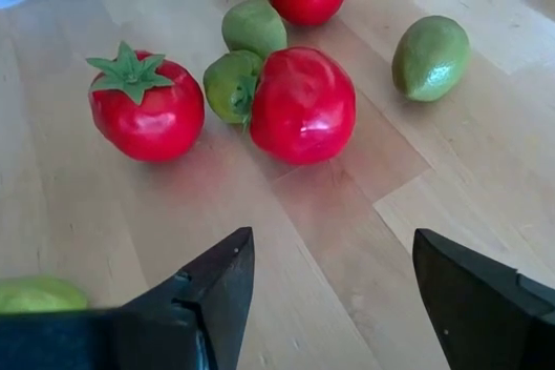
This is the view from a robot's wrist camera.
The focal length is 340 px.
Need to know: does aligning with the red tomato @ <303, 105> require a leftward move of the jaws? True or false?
true
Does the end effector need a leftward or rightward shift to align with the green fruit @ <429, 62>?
right
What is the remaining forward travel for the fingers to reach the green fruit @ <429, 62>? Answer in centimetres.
14 centimetres
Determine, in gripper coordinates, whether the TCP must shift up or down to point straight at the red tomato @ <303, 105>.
up
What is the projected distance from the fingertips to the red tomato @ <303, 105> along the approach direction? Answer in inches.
4 inches
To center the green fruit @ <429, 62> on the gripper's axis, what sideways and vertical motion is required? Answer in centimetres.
right: 7 centimetres, then up: 6 centimetres
